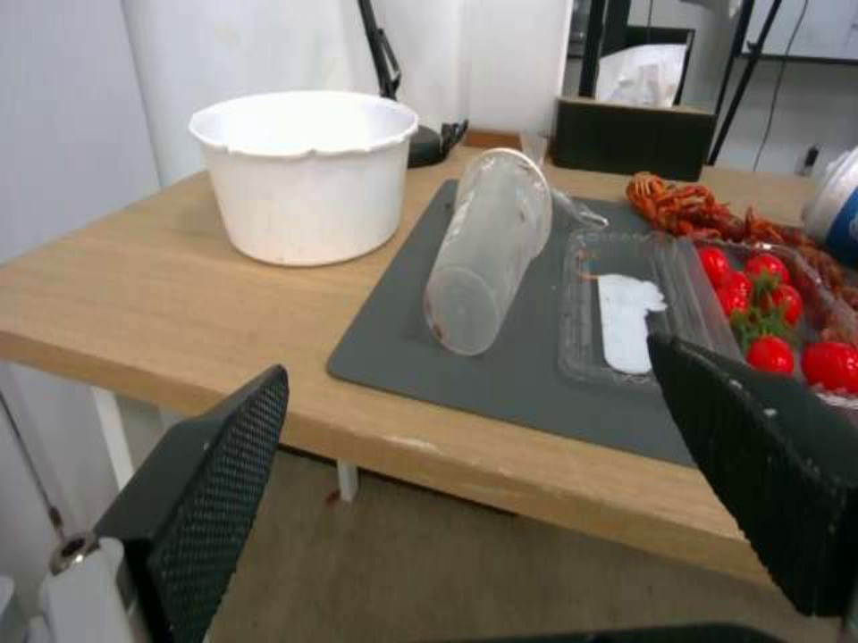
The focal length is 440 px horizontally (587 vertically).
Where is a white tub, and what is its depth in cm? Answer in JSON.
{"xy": [305, 163], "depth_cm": 36.2}
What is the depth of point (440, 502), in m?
1.210
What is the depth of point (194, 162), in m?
1.014
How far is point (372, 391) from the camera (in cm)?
29.2
